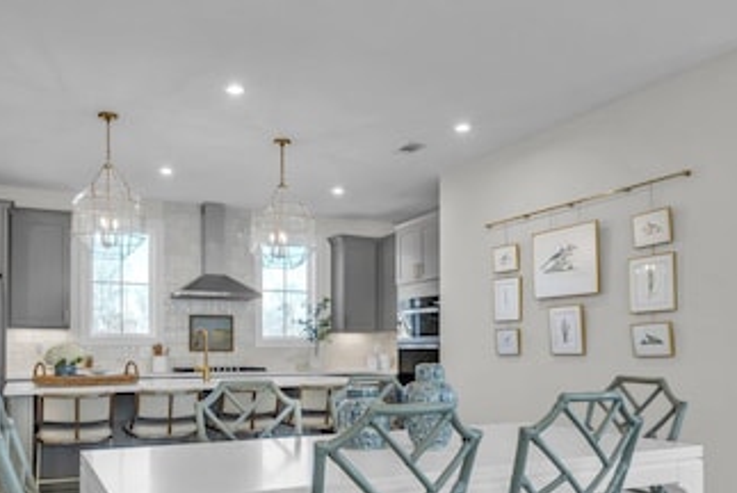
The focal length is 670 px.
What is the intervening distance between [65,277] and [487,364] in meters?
3.99

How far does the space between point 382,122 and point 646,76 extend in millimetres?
1663

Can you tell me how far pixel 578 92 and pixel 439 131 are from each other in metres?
1.04

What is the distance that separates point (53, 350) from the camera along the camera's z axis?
5866mm

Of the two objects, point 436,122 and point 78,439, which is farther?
point 436,122

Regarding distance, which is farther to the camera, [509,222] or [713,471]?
[509,222]

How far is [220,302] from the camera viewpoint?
733cm

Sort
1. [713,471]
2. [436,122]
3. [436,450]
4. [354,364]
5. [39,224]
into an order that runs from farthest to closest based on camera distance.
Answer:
[354,364]
[39,224]
[436,122]
[713,471]
[436,450]

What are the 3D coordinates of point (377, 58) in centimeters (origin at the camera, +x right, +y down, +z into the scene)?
(3, -99, 385)

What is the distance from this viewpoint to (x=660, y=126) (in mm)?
4278

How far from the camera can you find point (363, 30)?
11.5ft

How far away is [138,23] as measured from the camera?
10.9 feet

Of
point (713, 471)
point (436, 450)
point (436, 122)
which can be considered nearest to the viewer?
point (436, 450)

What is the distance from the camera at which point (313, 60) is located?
3838mm

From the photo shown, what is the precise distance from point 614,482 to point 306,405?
2.91m

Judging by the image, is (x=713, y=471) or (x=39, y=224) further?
(x=39, y=224)

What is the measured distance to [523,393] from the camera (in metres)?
5.03

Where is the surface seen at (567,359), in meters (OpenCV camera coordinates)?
(1.35, 0.80, 4.69)

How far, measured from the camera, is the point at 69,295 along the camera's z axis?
20.7 ft

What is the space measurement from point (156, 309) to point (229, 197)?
1411 mm

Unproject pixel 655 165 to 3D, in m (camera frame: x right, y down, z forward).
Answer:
(1.69, -0.45, 4.27)

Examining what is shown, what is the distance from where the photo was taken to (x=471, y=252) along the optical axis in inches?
228

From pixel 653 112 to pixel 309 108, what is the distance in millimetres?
2108
